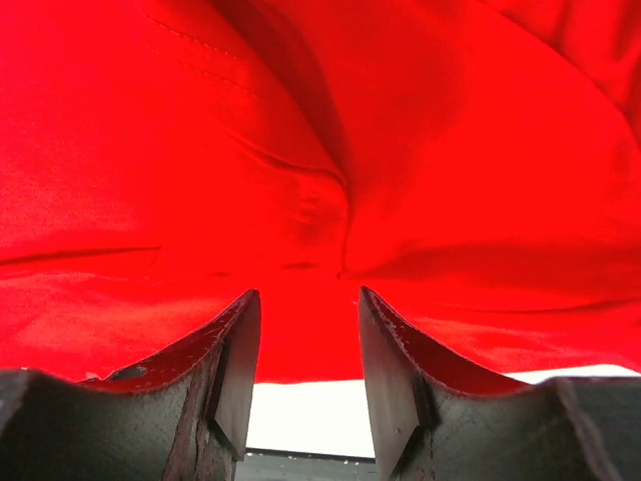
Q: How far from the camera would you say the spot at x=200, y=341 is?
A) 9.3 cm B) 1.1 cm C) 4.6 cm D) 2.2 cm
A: A
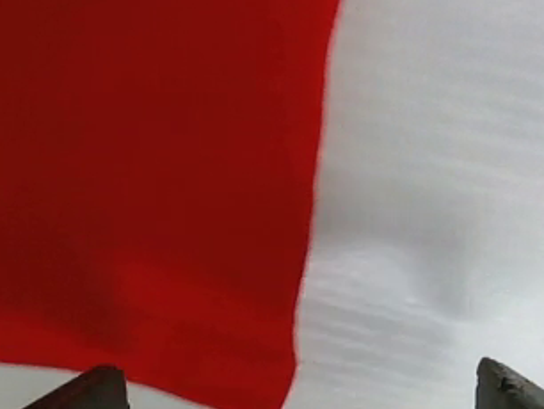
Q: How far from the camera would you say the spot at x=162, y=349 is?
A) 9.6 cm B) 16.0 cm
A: B
